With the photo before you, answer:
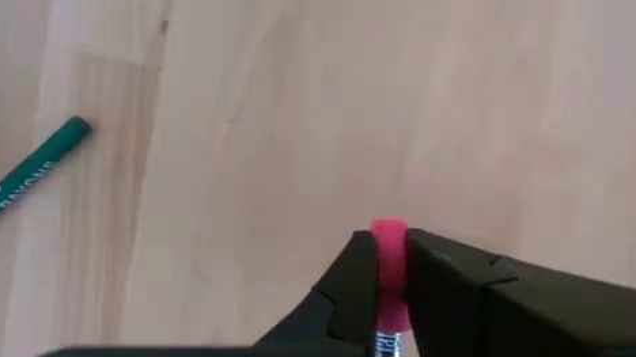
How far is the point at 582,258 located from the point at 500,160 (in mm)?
47

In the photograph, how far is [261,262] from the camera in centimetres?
16.8

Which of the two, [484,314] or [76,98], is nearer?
[484,314]

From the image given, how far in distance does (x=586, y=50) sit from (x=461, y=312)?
0.433 feet

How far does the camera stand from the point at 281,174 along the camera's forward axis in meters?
0.166

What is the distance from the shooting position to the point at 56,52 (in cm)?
17.3

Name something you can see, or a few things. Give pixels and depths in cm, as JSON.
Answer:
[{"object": "pencil", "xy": [390, 300], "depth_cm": 9.6}]

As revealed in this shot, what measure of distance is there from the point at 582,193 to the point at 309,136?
0.102 metres

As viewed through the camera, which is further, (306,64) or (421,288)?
(306,64)

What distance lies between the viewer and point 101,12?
6.71 inches

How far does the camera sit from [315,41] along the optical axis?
0.532 ft

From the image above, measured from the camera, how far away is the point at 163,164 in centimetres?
17.0

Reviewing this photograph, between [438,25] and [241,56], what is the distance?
0.073m

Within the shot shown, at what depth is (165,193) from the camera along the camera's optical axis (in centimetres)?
17.1

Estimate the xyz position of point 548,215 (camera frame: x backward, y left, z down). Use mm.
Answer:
(-157, -84, 13)

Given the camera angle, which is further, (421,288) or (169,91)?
(169,91)

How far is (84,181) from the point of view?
174mm

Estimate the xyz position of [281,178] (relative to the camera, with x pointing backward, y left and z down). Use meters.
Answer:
(-0.166, 0.013, 0.000)
